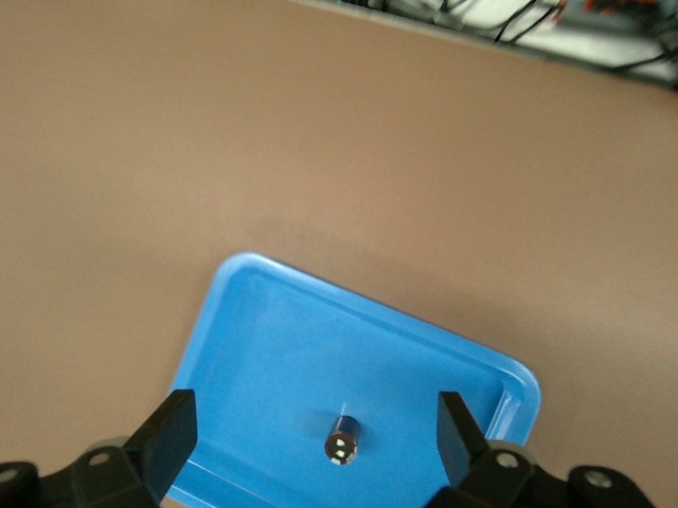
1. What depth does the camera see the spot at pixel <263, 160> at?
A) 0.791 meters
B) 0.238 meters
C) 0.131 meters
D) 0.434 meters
D
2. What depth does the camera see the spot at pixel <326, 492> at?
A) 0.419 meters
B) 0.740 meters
A
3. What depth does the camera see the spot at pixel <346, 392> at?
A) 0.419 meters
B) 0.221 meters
A
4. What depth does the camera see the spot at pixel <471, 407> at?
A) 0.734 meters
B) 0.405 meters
B
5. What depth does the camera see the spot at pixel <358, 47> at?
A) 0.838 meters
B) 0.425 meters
B
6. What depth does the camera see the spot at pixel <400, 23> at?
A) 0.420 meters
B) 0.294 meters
A
